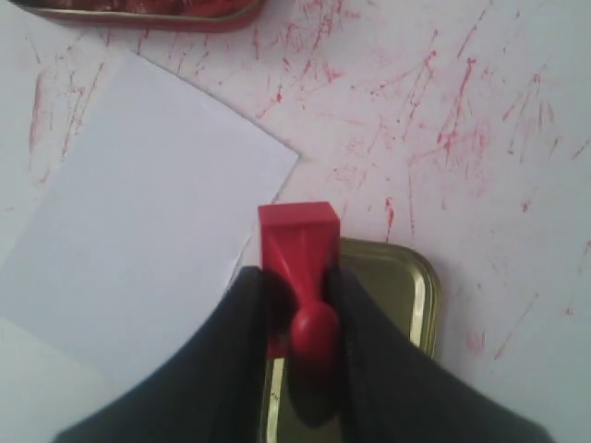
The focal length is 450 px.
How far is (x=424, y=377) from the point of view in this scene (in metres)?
0.07

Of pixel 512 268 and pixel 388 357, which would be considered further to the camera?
pixel 512 268

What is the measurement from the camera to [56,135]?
234 millimetres

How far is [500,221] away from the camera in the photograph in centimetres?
23.6

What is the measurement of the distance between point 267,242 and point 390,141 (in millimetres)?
143

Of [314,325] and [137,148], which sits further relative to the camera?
[137,148]

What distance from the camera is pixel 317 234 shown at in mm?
108

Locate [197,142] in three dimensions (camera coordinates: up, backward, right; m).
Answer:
(0.031, -0.234, -0.050)

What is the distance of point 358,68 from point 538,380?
18.6 centimetres

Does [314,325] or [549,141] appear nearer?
[314,325]

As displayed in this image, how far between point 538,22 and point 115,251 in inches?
9.68

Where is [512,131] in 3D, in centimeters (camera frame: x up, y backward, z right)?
(3.7, -23.5, 11.1)

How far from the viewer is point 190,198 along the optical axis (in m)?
0.23

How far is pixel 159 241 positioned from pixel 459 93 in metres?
0.17

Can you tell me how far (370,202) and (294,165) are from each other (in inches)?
1.73

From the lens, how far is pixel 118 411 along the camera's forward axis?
0.06 meters

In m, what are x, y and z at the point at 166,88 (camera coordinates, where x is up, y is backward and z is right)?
(0.059, -0.233, -0.065)

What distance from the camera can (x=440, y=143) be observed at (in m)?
0.23

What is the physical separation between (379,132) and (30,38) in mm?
184

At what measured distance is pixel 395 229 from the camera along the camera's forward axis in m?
0.23

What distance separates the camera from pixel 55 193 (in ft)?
0.77
